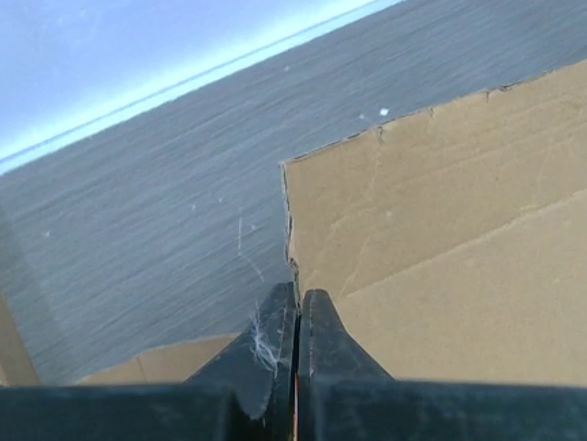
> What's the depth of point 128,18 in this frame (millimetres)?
Relative to the camera, point 128,18 sits at a depth of 412 millimetres.
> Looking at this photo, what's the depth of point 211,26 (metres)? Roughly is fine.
The distance between the lens and point 211,26 is 0.46 metres.
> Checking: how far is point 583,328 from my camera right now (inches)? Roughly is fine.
In this image, the depth of point 583,328 is roughly 10 inches.
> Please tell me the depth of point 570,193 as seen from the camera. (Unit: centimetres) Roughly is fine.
Point 570,193 appears at a camera distance of 24 centimetres.
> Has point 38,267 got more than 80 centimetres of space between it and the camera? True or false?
False
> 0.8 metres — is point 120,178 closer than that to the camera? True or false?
True
